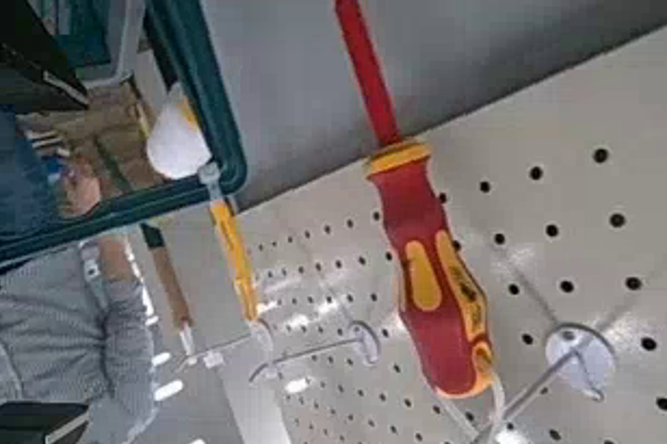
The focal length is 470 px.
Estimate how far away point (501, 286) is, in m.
0.26
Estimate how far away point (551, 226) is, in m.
0.23
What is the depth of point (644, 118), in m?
0.18
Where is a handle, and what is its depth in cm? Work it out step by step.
Location: (442, 297)
Opposite edges: (384, 152), (476, 393)
Apparent size = sqrt((476 - 384)^2 + (393 - 152)^2) = 258 px
Actual size: about 9.5 cm
Distance = focal length * actual size / apparent size = 470 * 9.5 / 258 = 17.3 cm
